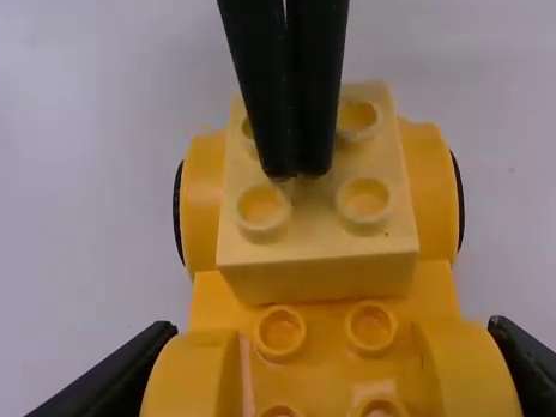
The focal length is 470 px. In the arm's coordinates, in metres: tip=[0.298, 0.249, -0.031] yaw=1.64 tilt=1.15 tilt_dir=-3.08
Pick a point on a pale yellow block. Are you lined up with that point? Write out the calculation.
Pale yellow block: pixel (318, 278)
Spot straight below the gripper: (330, 345)
Gap right in the image ≈ -0.002 m
Gap up in the image ≈ 0.004 m
Image right, in the arm's axes = (cos(yaw), sin(yaw)) = (cos(1.64), sin(1.64)) = (-0.069, 0.998)
Image up, in the arm's axes = (-sin(yaw), cos(yaw)) = (-0.998, -0.069)
Move = gap right × image right + gap up × image up = -0.002 × (-0.069, 0.998) + 0.004 × (-0.998, -0.069) = (-0.004, -0.002) m
New position = tip + move = (0.298, 0.249) + (-0.004, -0.002) = (0.294, 0.247) m
Length of the move = √((-0.004)² + (-0.002)²) = 0.004 m
Lined up (within 0.02 m)? 0.004 < 0.02, so yes
